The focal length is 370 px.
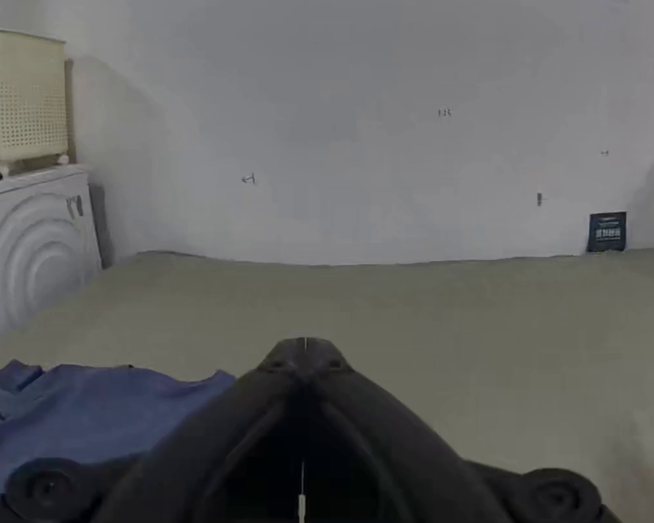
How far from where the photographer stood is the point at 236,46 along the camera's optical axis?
101.8cm

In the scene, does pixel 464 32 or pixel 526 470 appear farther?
pixel 464 32

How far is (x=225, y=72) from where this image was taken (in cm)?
105.3

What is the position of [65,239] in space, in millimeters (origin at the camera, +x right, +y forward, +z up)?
(-860, 1018, 35)

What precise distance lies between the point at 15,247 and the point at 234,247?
721 mm

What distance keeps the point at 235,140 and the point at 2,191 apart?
0.748m

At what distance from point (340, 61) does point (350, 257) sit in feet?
2.087

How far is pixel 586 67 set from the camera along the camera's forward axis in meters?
0.923

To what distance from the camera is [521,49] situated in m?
0.935

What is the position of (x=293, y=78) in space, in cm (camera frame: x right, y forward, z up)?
(-10.2, 104.1, 56.8)

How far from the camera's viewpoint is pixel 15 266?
80.4cm

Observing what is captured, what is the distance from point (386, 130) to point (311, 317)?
0.619m

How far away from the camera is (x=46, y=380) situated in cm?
52.6

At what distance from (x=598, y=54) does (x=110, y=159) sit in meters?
1.831

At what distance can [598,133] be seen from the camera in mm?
997

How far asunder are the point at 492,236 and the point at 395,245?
1.083 ft

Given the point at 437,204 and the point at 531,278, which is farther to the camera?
the point at 437,204

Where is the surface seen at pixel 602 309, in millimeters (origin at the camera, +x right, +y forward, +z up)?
(655, 730, -147)

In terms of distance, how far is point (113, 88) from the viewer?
1.103m

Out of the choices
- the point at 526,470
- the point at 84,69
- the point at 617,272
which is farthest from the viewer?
the point at 84,69

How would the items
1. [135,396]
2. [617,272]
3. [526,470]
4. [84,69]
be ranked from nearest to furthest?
[526,470] → [135,396] → [617,272] → [84,69]

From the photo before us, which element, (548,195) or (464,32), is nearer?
(464,32)

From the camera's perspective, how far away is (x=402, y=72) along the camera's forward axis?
1.004 m
